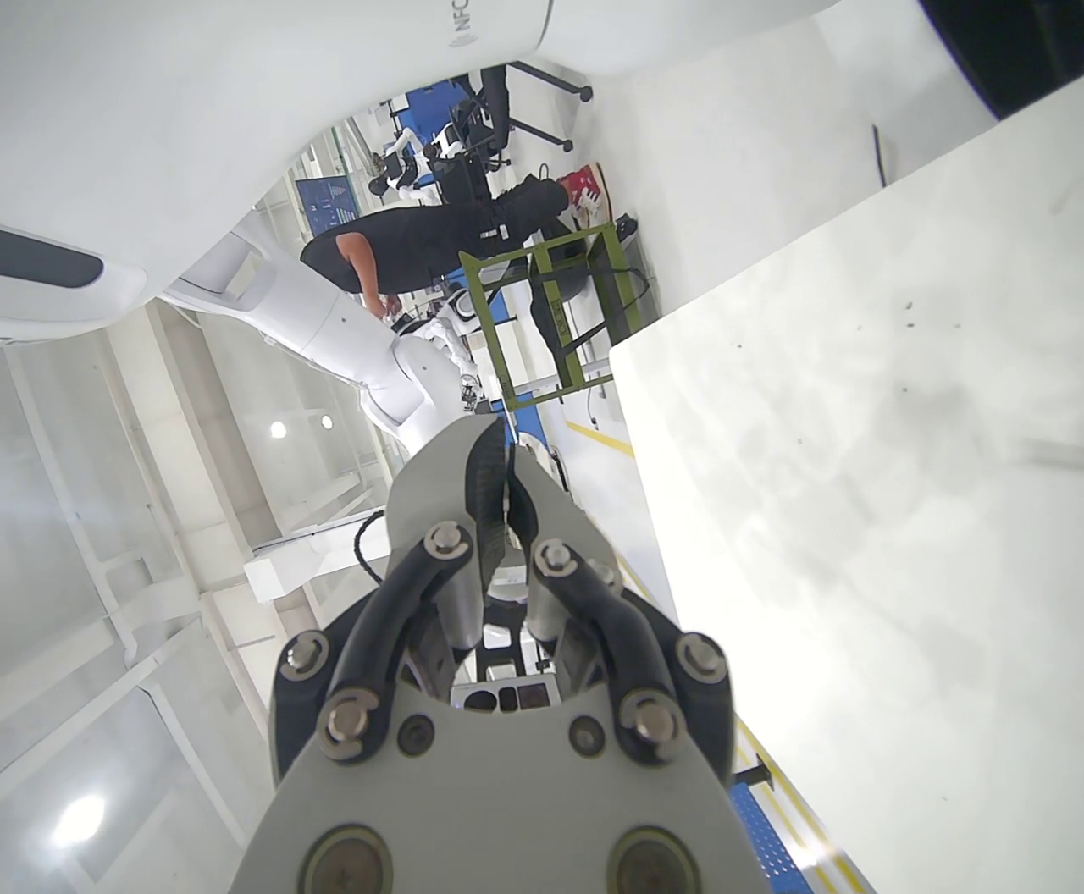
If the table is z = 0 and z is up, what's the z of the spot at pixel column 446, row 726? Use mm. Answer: 236 mm
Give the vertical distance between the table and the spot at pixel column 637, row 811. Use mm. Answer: 212 mm
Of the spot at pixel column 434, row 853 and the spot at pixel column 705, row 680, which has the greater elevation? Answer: the spot at pixel column 434, row 853
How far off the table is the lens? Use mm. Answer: 214 mm
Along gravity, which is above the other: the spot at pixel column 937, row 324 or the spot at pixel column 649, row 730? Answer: the spot at pixel column 649, row 730
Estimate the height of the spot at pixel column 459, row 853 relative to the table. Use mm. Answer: 235 mm
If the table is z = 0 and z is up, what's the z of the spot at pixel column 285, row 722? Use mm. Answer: 261 mm
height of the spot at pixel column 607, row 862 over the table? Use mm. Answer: 218 mm
